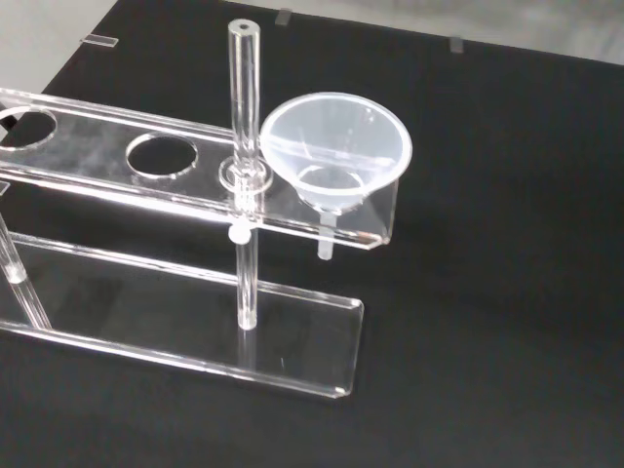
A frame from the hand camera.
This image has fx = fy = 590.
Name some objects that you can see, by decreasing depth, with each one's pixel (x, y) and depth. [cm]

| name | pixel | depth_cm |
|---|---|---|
| clear acrylic rack | [239, 326] | 51.4 |
| clear plastic funnel | [335, 149] | 38.5 |

